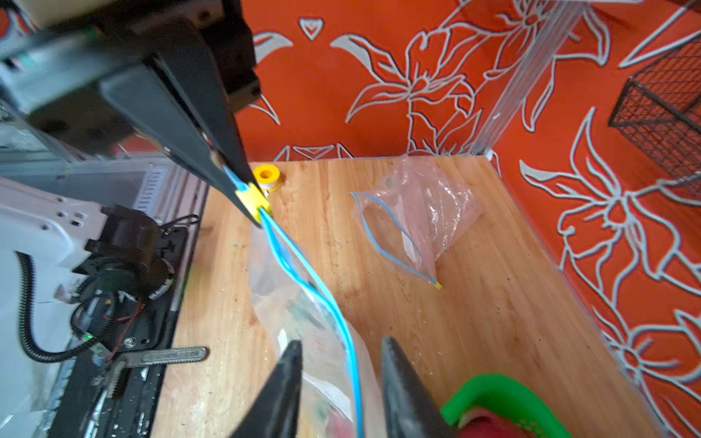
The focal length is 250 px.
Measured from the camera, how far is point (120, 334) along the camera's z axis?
362mm

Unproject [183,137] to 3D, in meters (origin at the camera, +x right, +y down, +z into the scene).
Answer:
(-0.066, -0.030, 0.101)

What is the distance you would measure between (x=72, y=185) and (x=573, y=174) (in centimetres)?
103.7

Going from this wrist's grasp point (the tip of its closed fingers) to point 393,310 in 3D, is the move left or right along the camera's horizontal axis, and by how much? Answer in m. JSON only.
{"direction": "right", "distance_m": 0.087}

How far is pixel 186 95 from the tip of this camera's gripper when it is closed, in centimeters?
11.5

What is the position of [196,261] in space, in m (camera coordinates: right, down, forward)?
(-0.269, 0.081, 0.448)

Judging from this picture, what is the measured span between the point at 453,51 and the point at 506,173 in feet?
1.09

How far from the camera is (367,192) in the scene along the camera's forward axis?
1.893ft

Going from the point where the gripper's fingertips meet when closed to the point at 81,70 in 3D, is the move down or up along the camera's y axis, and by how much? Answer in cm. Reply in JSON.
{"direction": "up", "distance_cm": 9.7}

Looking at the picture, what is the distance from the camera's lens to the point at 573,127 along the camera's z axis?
1.608ft

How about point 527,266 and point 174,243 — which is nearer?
point 174,243

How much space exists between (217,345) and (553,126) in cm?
75.8

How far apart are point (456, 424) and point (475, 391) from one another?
0.04 meters

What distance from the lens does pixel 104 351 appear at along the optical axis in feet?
1.13

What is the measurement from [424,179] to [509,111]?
0.30 m

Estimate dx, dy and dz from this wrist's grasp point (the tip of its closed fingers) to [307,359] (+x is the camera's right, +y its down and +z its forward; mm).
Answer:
(-48, 129, 230)

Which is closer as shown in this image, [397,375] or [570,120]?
[397,375]

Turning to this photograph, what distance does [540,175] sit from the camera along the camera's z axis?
56.3cm

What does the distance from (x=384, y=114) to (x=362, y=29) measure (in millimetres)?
186

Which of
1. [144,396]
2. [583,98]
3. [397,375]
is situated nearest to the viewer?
[397,375]

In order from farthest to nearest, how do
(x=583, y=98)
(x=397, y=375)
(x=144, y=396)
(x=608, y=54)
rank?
(x=583, y=98)
(x=608, y=54)
(x=144, y=396)
(x=397, y=375)

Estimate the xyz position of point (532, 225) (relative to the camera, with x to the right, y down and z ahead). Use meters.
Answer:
(0.440, 0.025, 0.568)

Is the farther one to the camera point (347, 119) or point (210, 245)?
point (347, 119)

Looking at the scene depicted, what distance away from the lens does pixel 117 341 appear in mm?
357

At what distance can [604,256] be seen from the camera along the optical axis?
0.45 meters

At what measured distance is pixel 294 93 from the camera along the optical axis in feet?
1.76

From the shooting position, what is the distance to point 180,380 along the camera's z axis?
13.75 inches
